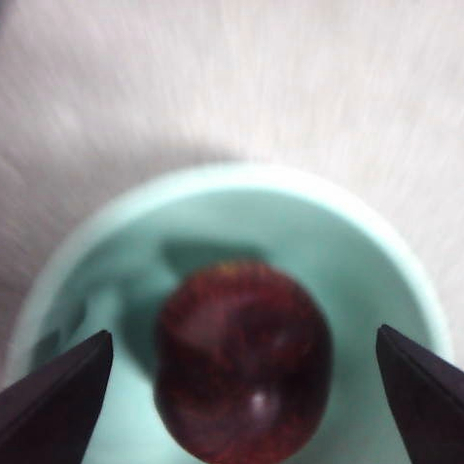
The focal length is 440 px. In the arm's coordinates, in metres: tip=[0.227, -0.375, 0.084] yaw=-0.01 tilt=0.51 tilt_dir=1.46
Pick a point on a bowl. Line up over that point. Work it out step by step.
Bowl: at (191, 219)
Going straight down, the gripper lands at: (250, 340)
Error right in the picture: about -0.018 m
Error up in the picture: about 0.038 m
Picture right, in the arm's axes = (cos(yaw), sin(yaw)) = (cos(-0.01), sin(-0.01)) = (1.000, -0.010)
Picture up, in the arm's axes = (-sin(yaw), cos(yaw)) = (0.010, 1.000)
Move = error right * picture right + error up * picture up = -0.018 * (1.000, -0.010) + 0.038 * (0.010, 1.000) = (-0.018, 0.038) m
New position = tip + move = (0.227, -0.375) + (-0.018, 0.038) = (0.209, -0.337) m
Distance to move = sqrt((-0.018)^2 + 0.038^2) = 0.042 m
Lined up before the move (within 0.02 m)? 0.042 >= 0.02, so no
